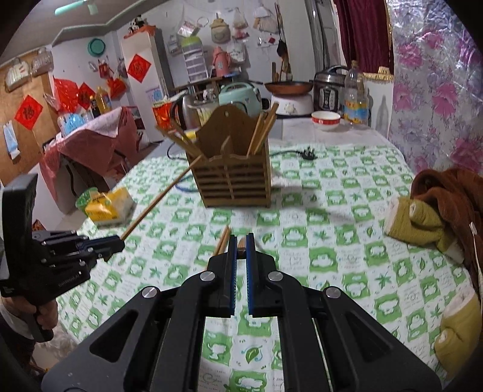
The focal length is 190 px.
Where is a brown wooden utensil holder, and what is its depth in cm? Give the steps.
Pixel: (228, 180)
Endpoints: (195, 181), (270, 173)
Apparent size = √((270 - 195)² + (181 - 173)²) = 75 px
Physical size ≈ 14.6 cm
Distance from the camera = focal length × physical size / apparent size = 190 × 14.6 / 75 = 37.0 cm
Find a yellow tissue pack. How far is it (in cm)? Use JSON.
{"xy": [111, 207], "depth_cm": 37.1}
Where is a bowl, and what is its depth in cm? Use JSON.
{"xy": [324, 120], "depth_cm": 61.0}
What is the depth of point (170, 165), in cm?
60.0
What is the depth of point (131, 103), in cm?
239.8
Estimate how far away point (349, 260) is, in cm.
23.7
